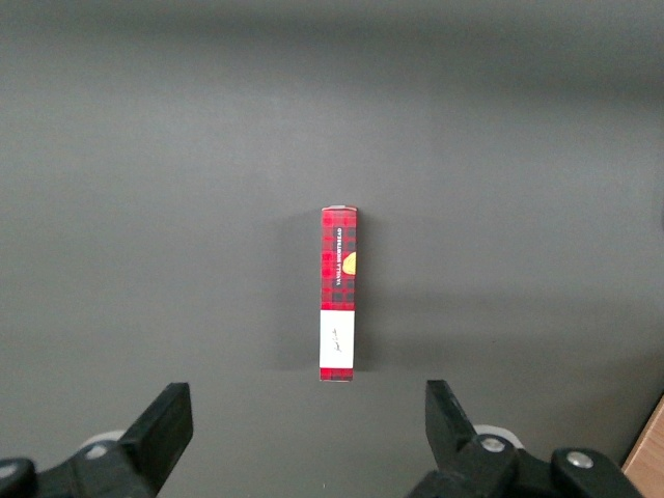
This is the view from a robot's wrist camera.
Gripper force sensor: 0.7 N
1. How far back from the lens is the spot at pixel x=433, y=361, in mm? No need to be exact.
585 millimetres.
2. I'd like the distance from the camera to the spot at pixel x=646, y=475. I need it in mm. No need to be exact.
592 millimetres.
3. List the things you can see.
I can see a slim plaid box, a grey surface, two black gripper fingers and a wooden-looking edge in the corner.
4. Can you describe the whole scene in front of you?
A slim box with a red and black plaid pattern and a white section lies on an otherwise bare grey surface, casting soft shadows. My two black gripper fingers reach in from the bottom left and bottom right. A bit of something brown with a wood-like grain shows in the lower right corner.
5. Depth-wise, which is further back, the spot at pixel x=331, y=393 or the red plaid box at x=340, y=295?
The spot at pixel x=331, y=393.
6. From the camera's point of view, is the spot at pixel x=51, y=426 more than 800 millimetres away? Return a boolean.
False
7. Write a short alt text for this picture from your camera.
A narrow red and black plaid box with a white panel lies on a plain grey surface, with black gripper fingers at the bottom of the frame.
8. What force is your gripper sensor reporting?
0.7 N
